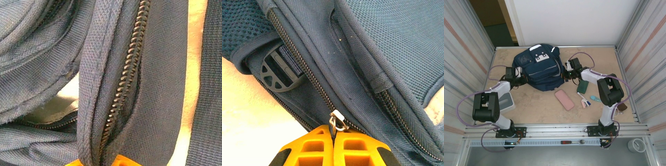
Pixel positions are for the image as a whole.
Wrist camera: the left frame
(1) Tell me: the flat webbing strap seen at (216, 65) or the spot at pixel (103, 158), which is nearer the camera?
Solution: spot at pixel (103, 158)
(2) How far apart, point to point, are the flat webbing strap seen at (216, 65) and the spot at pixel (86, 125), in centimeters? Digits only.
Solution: 8.3
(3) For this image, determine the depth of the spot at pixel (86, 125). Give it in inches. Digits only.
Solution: 2.9
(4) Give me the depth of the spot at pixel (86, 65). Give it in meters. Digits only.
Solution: 0.074
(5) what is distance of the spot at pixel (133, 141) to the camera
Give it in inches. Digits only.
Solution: 4.0
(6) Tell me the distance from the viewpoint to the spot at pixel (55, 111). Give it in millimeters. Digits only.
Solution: 141
